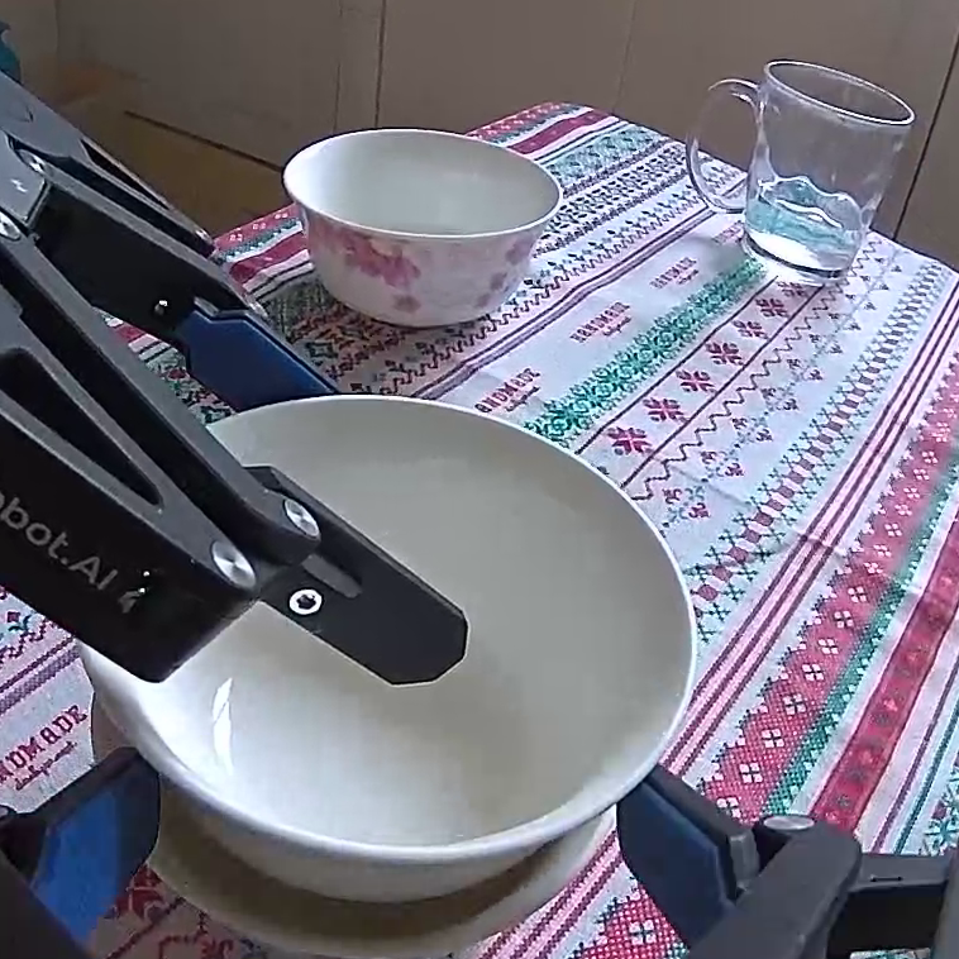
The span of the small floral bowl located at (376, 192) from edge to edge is 8.9 centimetres.
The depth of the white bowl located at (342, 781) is 16.7 centimetres.
